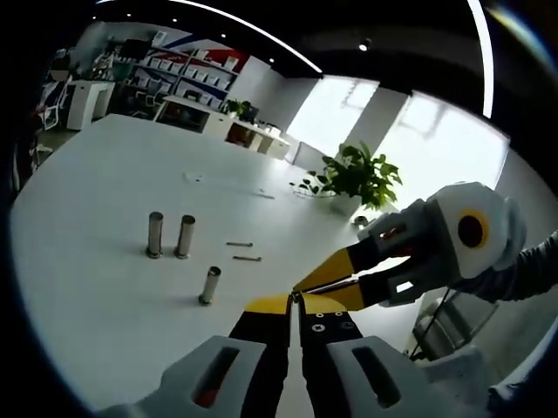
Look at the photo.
- How far back from the lens is the thin cotter pin at 248,259? A rough figure will do.
- approx. 0.3m
- Tell me: the spot at pixel 152,102 or the spot at pixel 207,192, which is nearer the camera?
- the spot at pixel 207,192
- Can you tell how far the spot at pixel 380,91 is from the camera? A rough figure will do.
- approx. 2.4m
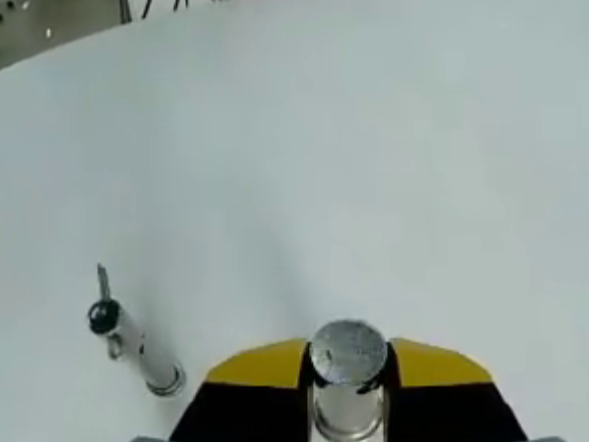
- Tell me: the spot at pixel 12,199 or the spot at pixel 504,53, which is nearer the camera?
- the spot at pixel 12,199
- Can you tell how far the spot at pixel 70,249 is from the camera? A rough figure will do.
- approx. 0.2m
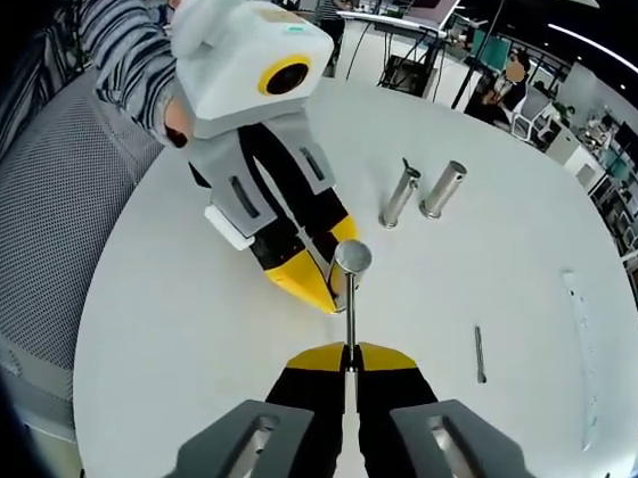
- Tell me: the cotter pin at 350,318 or the spot at pixel 354,146, which is nearer the camera?
- the cotter pin at 350,318
- Can you tell how far the spot at pixel 238,278 is from the camera? A rough figure will do.
- approx. 0.2m
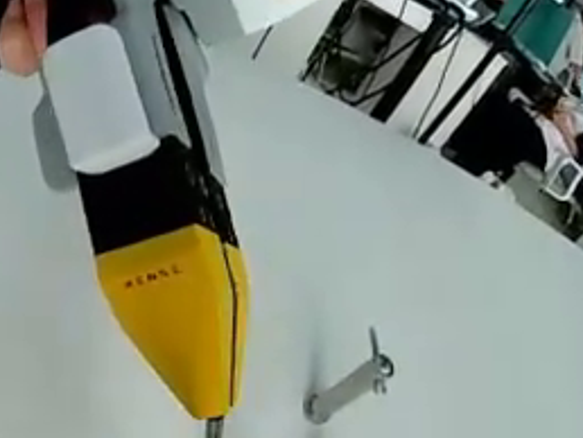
- Tell me: the spot at pixel 328,382 or the spot at pixel 498,224, which is nearer the camera?
- the spot at pixel 328,382
- Can you tell how far the spot at pixel 254,310 is from the camera? A rough figure will do.
- approx. 0.3m
